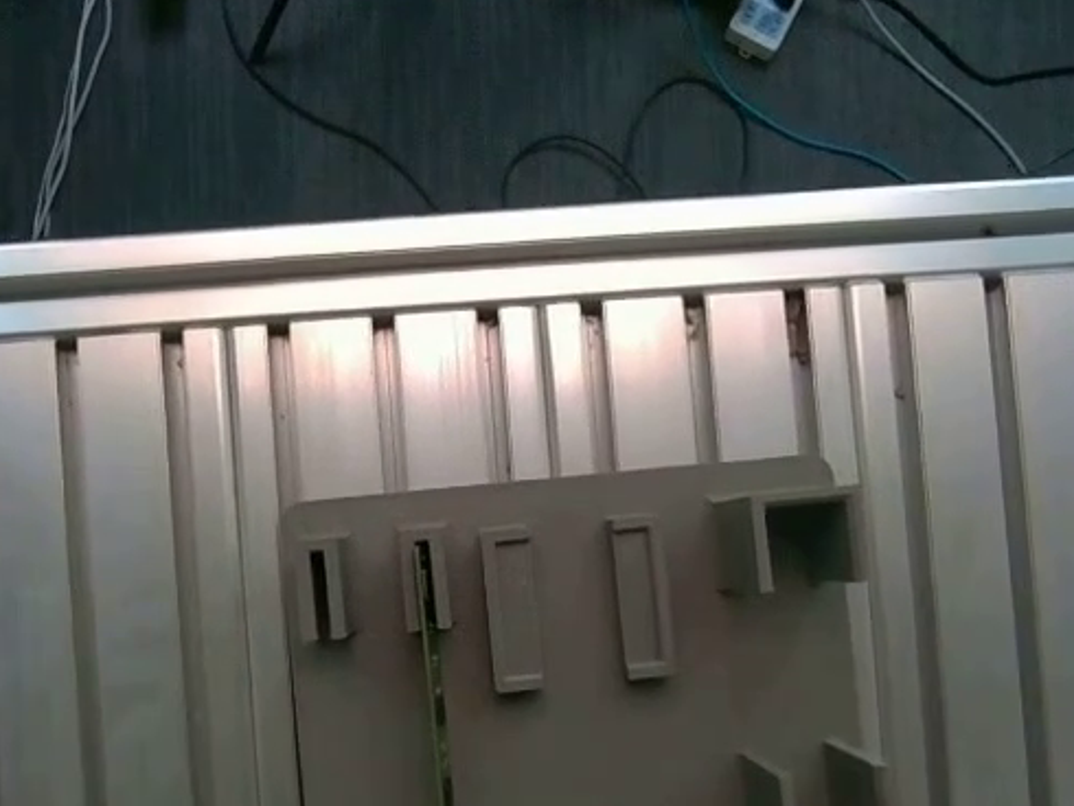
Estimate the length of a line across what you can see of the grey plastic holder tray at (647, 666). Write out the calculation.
Real size ≈ 20.5 cm
Opposite edges: (304, 781), (856, 732)
Size in pixels = sqrt((856 - 304)^2 + (781 - 732)^2) = 554 px
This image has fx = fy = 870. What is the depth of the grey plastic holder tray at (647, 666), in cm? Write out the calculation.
Distance from the camera = focal length * real size / size in pixels = 870 * 20.5 / 554 = 32.2 cm
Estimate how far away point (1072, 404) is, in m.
0.336
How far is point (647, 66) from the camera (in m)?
1.195
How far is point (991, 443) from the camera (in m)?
0.335
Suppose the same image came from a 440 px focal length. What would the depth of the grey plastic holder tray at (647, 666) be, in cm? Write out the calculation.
Distance from the camera = focal length * real size / size in pixels = 440 * 20.5 / 554 = 16.3 cm
